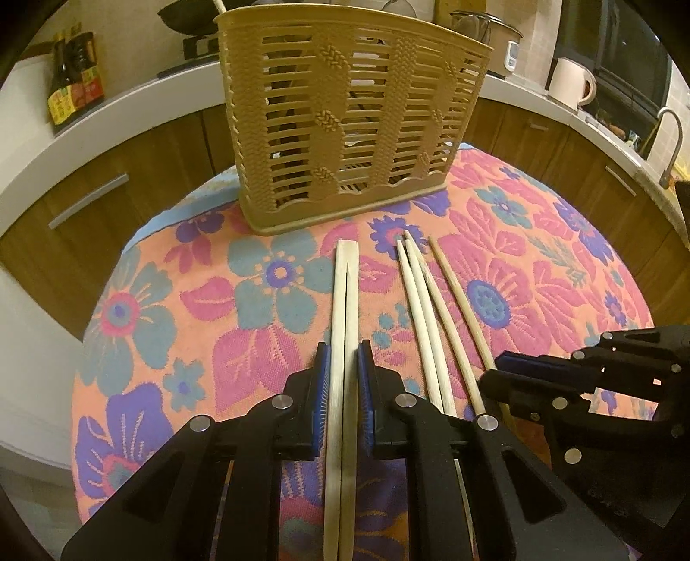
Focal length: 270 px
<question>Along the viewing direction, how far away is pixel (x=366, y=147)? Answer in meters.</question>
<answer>Approximately 0.152 meters</answer>
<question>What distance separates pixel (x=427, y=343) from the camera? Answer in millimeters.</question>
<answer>Approximately 132 millimeters</answer>
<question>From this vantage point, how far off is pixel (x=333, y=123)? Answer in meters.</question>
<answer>Approximately 0.129 meters</answer>
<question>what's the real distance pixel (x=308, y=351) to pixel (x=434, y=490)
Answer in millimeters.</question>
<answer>Approximately 95 millimeters</answer>
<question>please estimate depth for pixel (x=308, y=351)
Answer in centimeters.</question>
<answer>Approximately 13.1 centimeters</answer>
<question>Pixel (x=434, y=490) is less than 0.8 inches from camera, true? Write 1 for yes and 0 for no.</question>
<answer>0</answer>
